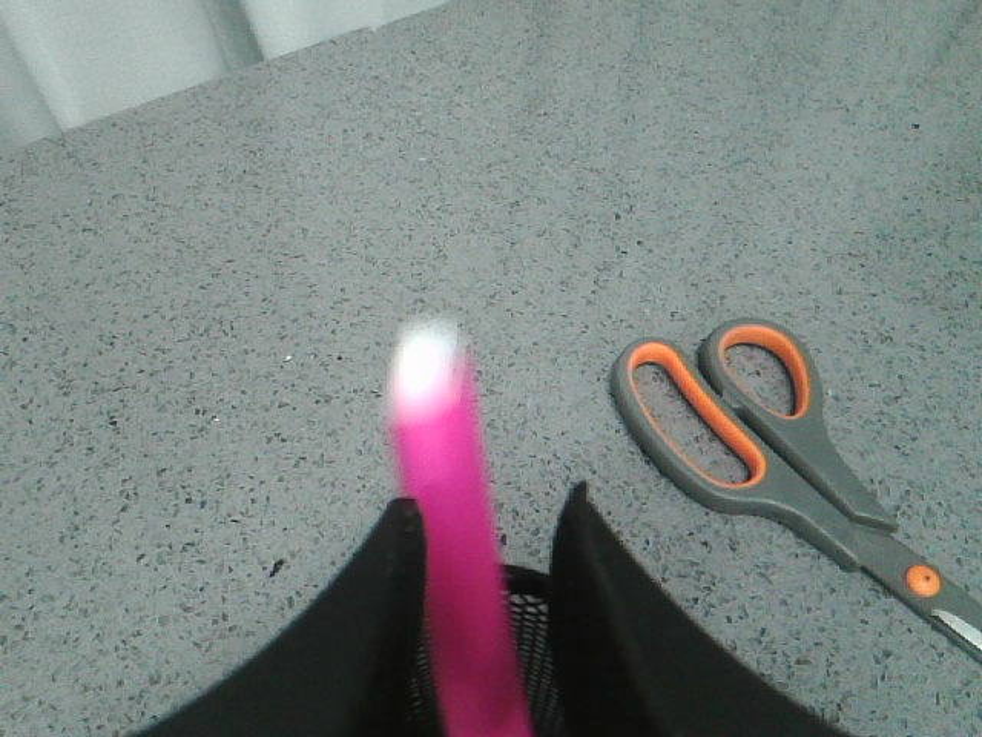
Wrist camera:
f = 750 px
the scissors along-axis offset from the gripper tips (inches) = 4.9
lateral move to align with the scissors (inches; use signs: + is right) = 4.2
